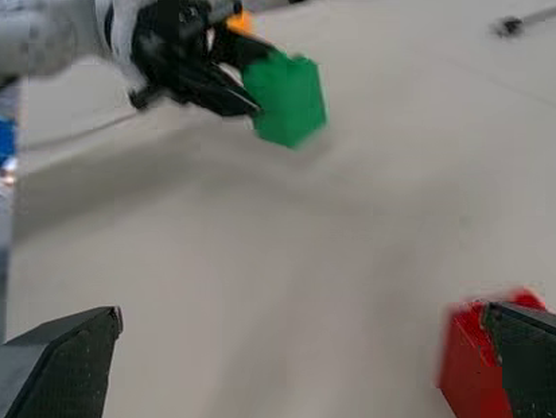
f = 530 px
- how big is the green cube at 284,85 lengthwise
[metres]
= 0.063
